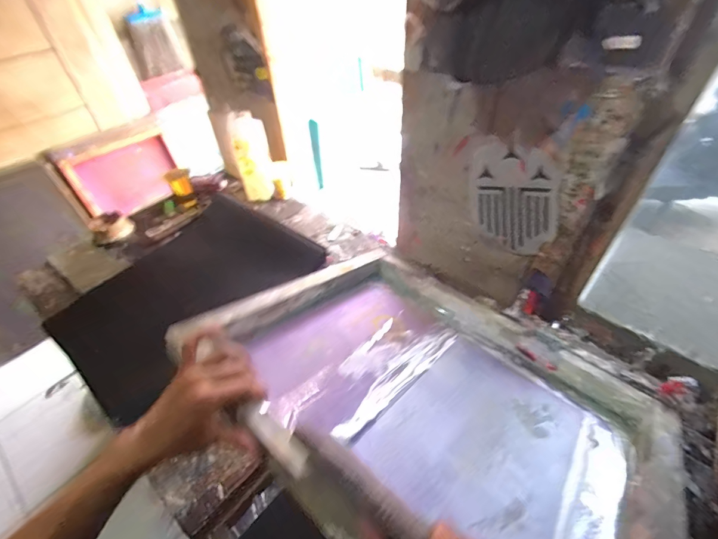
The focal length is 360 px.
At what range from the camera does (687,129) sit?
161.4 cm

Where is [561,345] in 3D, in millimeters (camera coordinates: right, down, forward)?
(323, 121, 574)

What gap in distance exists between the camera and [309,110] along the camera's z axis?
1063 mm

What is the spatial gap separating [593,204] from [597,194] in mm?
32

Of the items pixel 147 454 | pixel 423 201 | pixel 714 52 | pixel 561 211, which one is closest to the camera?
pixel 147 454

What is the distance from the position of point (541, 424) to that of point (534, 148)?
16.86 inches

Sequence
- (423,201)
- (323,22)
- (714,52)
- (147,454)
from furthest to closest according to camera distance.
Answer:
(323,22) → (423,201) → (714,52) → (147,454)

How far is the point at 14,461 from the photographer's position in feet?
4.14

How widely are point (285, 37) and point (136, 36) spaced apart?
4.067 ft

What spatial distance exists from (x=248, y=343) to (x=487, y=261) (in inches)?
20.99

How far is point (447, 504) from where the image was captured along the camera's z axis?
38.2 cm

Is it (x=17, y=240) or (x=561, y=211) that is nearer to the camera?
(x=561, y=211)

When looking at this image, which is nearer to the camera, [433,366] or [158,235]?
[433,366]

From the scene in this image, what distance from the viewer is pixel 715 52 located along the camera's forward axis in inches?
18.37

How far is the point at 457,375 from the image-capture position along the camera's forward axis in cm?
54.4

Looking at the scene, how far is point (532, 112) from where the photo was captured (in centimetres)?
56.4

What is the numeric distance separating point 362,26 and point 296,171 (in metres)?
0.55

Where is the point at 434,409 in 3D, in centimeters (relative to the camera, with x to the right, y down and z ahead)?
(10.1, 18.8, 48.1)

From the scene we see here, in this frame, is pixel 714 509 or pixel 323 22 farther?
pixel 323 22

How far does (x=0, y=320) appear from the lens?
1.45 meters

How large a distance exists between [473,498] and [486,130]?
562mm

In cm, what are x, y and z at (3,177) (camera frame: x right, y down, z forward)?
(-116.5, -30.0, 118.0)

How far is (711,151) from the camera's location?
1.60m
